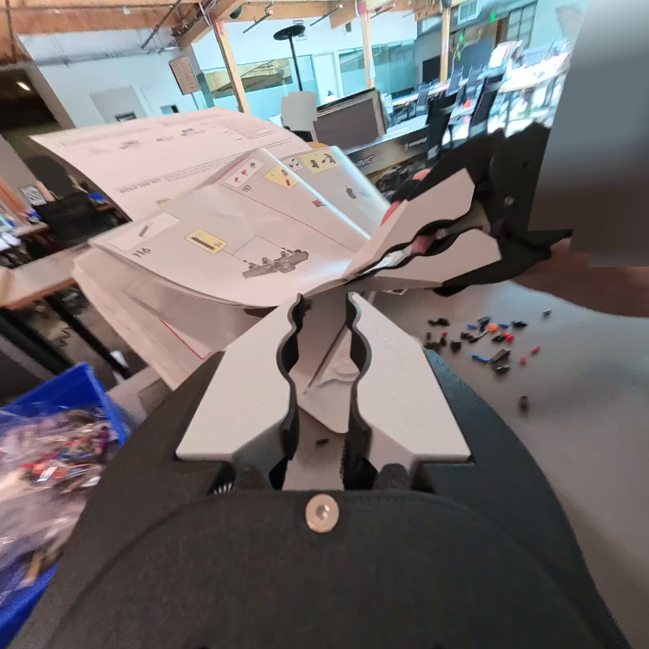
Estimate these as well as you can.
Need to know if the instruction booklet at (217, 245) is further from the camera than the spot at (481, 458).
Yes
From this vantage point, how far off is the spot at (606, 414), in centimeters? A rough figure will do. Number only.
33
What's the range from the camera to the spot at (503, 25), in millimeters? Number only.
4953
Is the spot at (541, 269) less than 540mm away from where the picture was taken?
Yes
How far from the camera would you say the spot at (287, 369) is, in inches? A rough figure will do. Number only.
4
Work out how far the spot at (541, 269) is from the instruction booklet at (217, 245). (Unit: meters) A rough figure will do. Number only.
0.29
